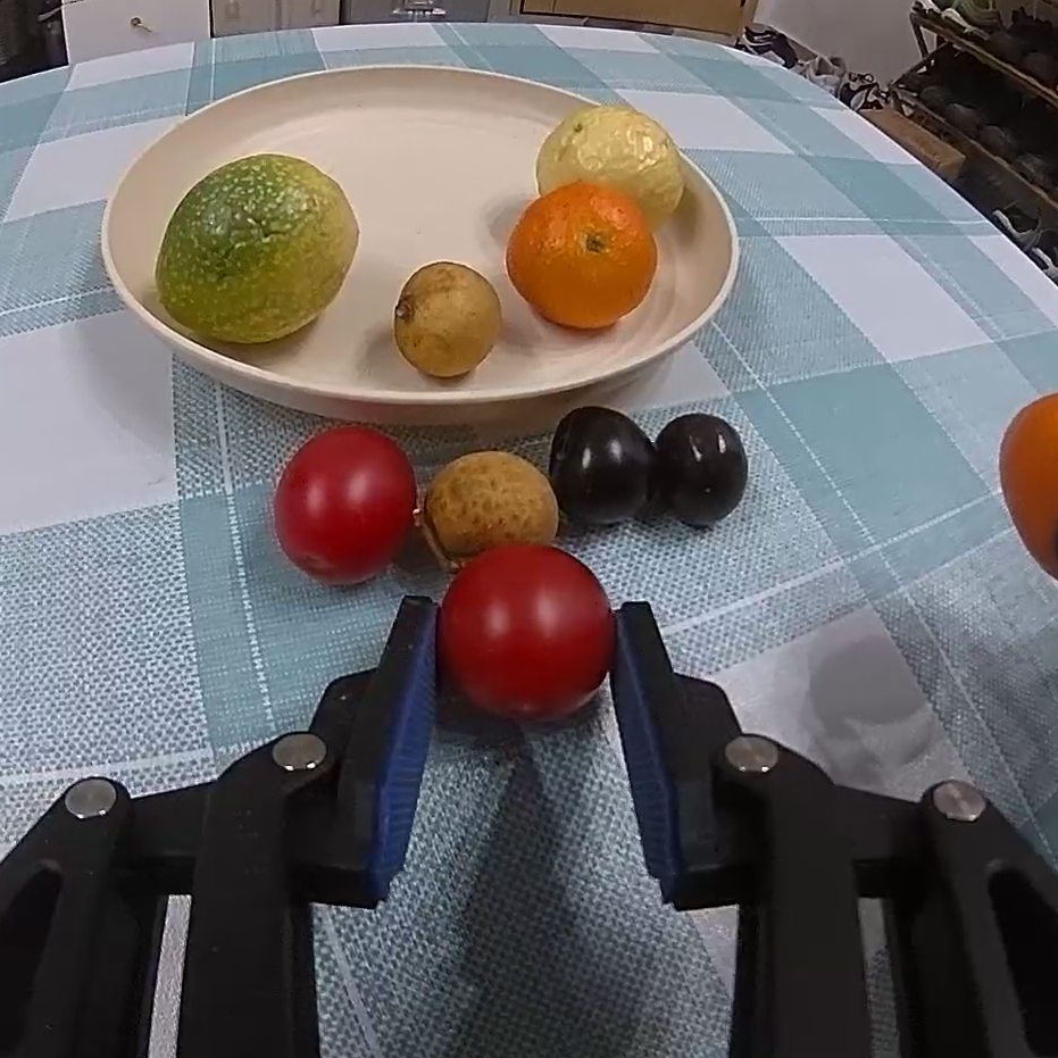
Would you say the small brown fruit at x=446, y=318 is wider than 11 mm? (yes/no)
Yes.
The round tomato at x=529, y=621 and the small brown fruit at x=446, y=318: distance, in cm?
About 8.8 cm.
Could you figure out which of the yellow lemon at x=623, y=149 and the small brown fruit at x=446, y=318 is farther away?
The farther one is the yellow lemon.
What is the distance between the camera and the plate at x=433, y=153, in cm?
Roughly 26.9 cm.
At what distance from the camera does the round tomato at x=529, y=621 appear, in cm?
Maybe 10.8 cm.
